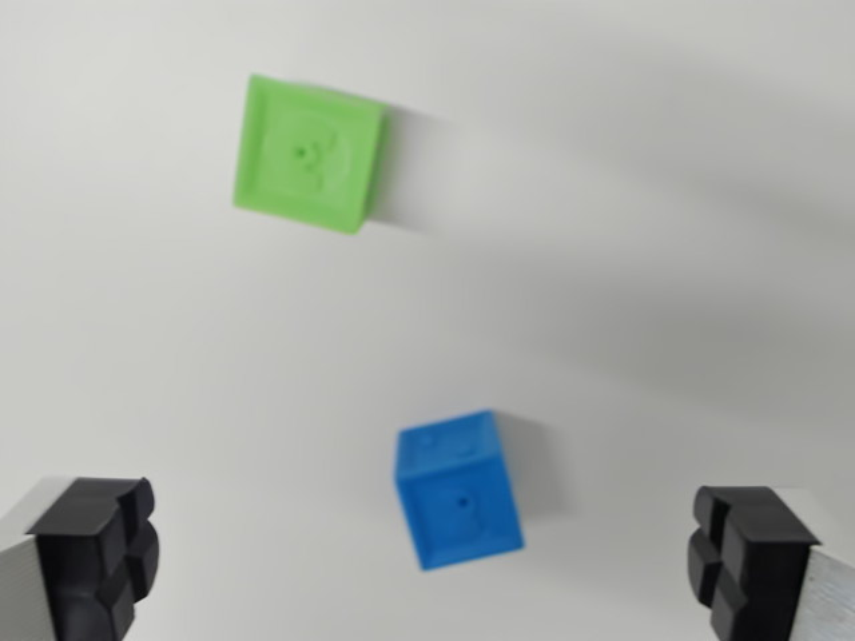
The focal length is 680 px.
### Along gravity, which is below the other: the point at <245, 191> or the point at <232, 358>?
point at <232, 358>

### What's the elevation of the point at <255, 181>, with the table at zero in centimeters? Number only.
5.0

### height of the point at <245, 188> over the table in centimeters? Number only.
5.0

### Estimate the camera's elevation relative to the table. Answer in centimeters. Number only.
34.4

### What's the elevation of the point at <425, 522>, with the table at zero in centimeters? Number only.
5.2

